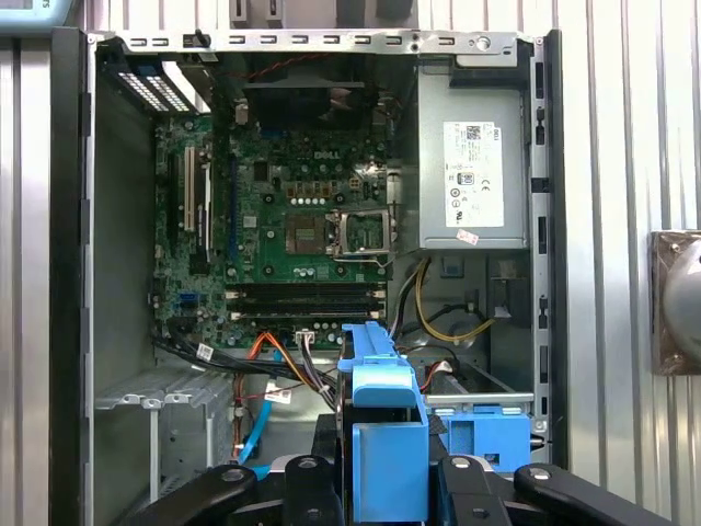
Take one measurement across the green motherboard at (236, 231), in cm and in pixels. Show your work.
Physical span ~ 24.0 cm
Edges: (156, 230), (387, 235)
Span in the image = sqrt((387 - 156)**2 + (235 - 230)**2) = 231 px
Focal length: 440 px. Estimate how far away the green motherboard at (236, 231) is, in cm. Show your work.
Depth = focal length * physical span / span in the image = 440 * 24.0 / 231 = 45.7 cm
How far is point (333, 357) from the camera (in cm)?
45.5
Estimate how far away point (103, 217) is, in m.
0.35
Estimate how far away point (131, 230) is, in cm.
40.2
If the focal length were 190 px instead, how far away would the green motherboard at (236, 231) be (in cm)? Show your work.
Depth = focal length * physical span / span in the image = 190 * 24.0 / 231 = 19.7 cm
